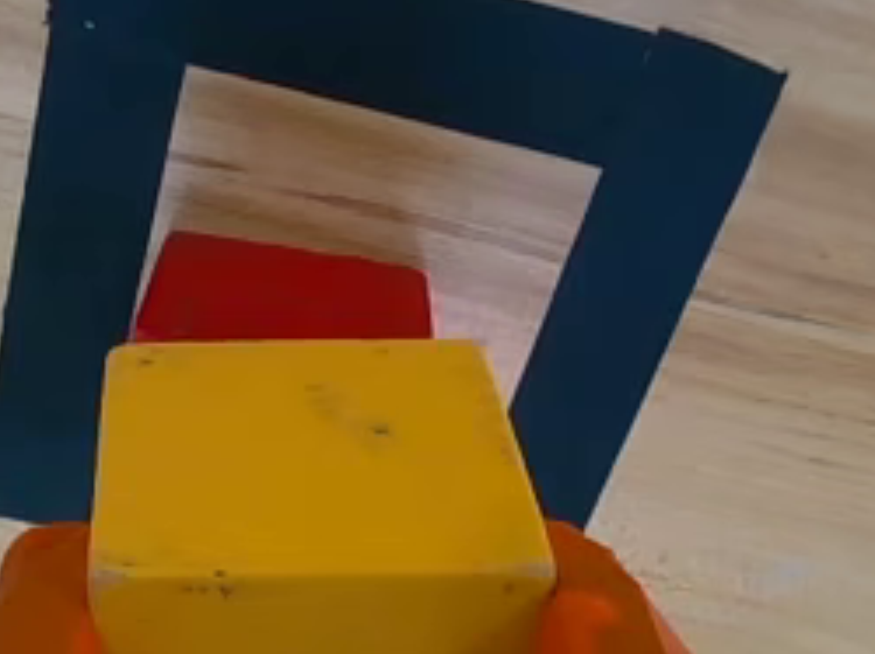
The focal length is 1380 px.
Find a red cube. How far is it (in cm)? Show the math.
Pixel: (285, 281)
Edges: (152, 286), (428, 286)
Span in pixels = 428 - 152 = 276 px
True span: about 4.1 cm
Depth = focal length * true span / span in pixels = 1380 * 4.1 / 276 = 20.5 cm
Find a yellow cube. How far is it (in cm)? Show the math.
Pixel: (313, 592)
Edges: (92, 603), (540, 603)
Span in pixels = 540 - 92 = 448 px
True span: about 3.9 cm
Depth = focal length * true span / span in pixels = 1380 * 3.9 / 448 = 12.0 cm
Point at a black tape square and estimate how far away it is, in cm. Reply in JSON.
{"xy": [635, 288], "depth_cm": 20.9}
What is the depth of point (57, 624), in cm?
12.0
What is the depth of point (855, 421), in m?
0.22
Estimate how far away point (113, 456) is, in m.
0.13
